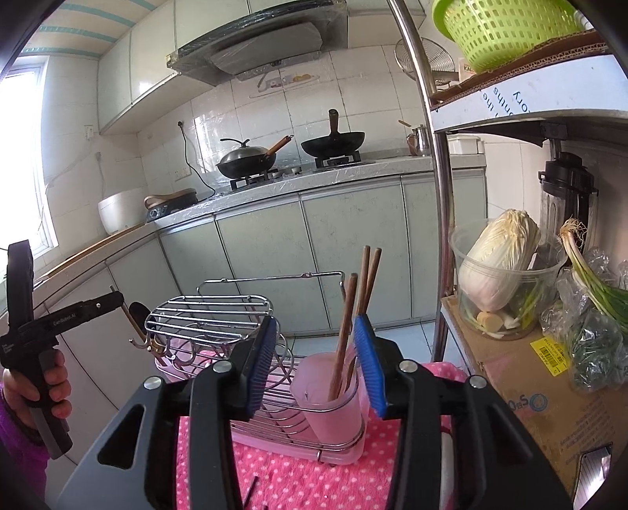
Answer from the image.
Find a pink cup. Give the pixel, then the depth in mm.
<334, 408>, 173 mm

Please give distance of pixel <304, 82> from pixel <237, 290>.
I get 1261 mm.

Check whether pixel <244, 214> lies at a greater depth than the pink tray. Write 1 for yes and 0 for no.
1

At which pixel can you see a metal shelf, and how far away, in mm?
<439, 195>, 418 mm

